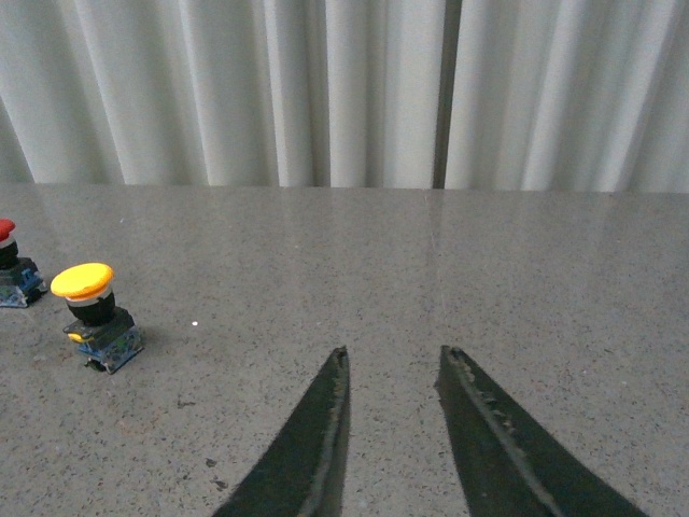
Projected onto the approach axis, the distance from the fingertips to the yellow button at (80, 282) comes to 17.0 cm.
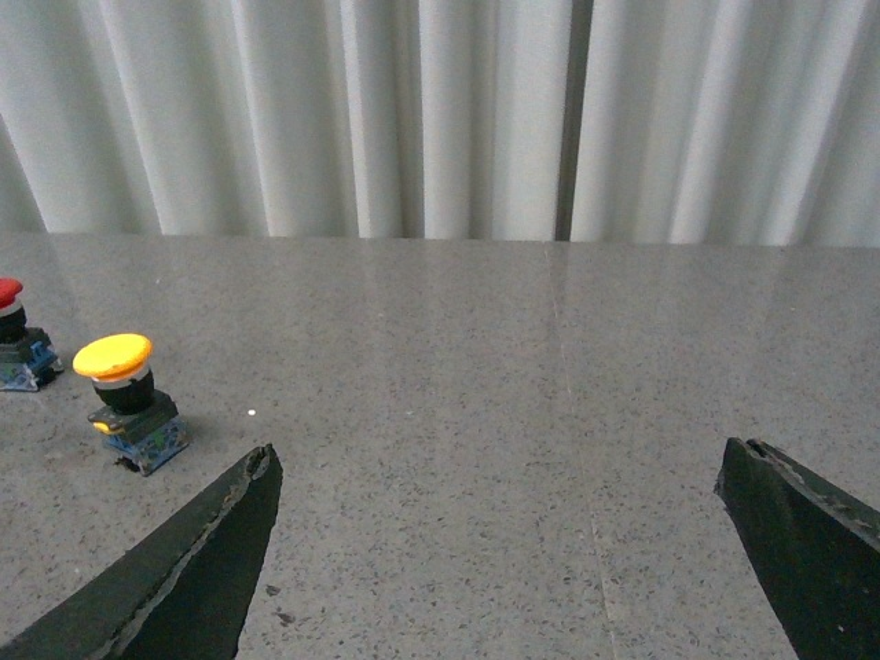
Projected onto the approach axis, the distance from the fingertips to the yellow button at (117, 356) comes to 17.4 cm.
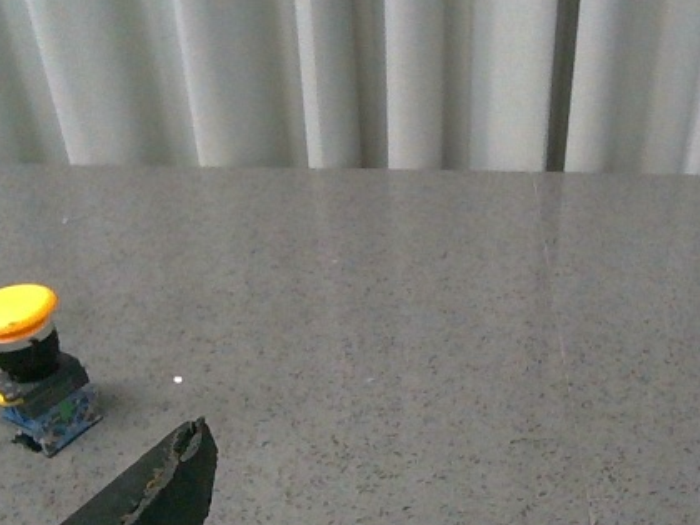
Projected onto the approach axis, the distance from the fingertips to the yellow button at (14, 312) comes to 17.4 cm.
